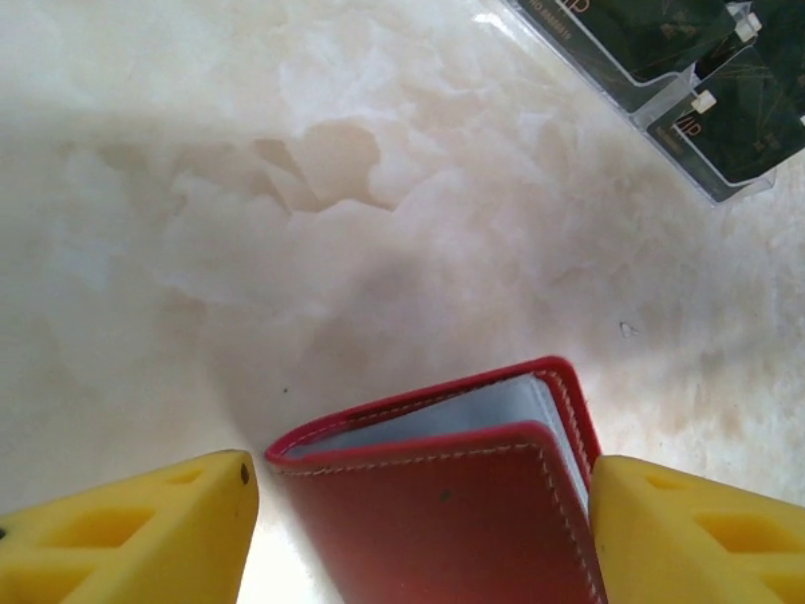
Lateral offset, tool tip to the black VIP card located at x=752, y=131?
16.7 centimetres to the right.
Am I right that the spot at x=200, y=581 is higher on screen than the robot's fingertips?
No.
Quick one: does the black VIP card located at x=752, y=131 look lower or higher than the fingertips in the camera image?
Higher.
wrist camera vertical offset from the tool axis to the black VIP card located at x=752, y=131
2.6 centimetres up.
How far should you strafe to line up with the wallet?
0.4 centimetres to the right.
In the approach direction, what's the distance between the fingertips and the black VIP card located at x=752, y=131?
20.6 centimetres.
